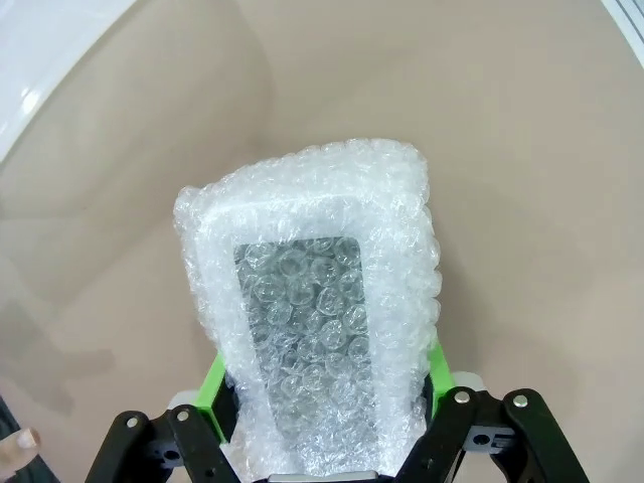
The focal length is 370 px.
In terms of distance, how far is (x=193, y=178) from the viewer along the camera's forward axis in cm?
18.2

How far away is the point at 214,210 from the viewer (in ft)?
0.356

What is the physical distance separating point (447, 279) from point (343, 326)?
83 millimetres

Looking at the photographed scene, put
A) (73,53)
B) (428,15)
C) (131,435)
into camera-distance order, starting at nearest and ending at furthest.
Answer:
(131,435) < (428,15) < (73,53)

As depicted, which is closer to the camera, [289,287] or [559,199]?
[289,287]

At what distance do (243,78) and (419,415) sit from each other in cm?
17.2

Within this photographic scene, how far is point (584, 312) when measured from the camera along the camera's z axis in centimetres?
16.4

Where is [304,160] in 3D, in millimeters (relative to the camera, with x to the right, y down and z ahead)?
(-7, -28, 117)

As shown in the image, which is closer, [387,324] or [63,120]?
[387,324]

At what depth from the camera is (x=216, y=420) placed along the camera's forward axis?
0.108 m

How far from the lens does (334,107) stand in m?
0.167

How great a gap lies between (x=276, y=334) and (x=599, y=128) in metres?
0.190

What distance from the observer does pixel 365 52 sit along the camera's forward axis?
0.161 meters

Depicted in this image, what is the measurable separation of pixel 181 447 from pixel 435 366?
84 millimetres

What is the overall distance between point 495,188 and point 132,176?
0.637 feet

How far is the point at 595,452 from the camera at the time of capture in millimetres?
174

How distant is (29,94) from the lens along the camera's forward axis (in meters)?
0.183

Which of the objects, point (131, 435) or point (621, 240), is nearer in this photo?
point (131, 435)

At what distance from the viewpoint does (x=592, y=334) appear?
0.542 ft

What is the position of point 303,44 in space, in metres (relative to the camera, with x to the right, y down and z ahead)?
(-0.011, -0.101, 0.164)

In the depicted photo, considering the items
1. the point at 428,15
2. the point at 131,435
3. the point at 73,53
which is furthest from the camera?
the point at 73,53

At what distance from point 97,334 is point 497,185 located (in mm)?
255

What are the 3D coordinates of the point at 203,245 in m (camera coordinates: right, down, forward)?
(-0.038, -0.001, 0.111)
